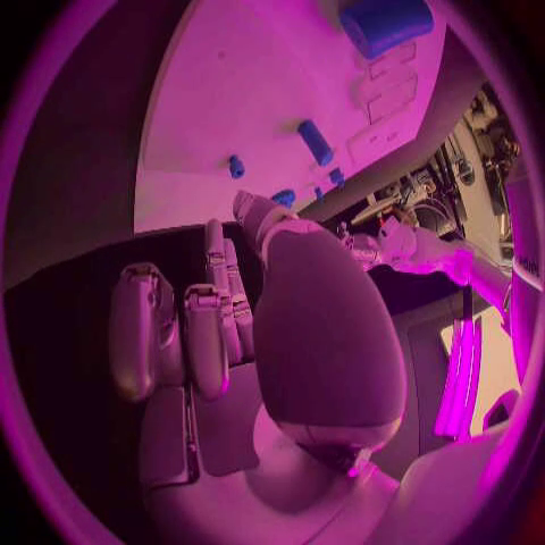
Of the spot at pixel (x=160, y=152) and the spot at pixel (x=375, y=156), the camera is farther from the spot at pixel (x=375, y=156).
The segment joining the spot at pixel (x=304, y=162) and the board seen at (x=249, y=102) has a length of 13.3 cm.
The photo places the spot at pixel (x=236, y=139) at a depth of 11.2 cm.
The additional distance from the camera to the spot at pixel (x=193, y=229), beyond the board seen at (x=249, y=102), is 16.2 cm.
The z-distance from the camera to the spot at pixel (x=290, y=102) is 9.5 cm.
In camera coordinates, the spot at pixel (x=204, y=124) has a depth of 8.6 cm.
